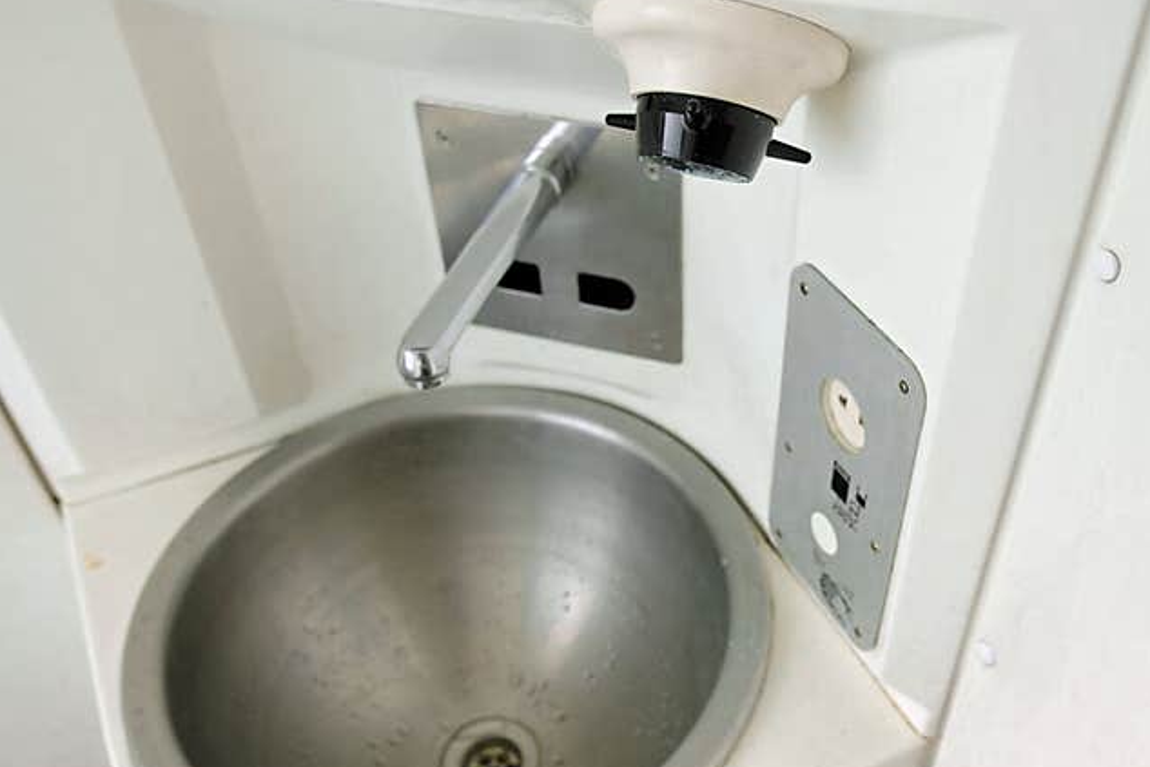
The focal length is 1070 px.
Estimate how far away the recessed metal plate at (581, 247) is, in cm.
78.5
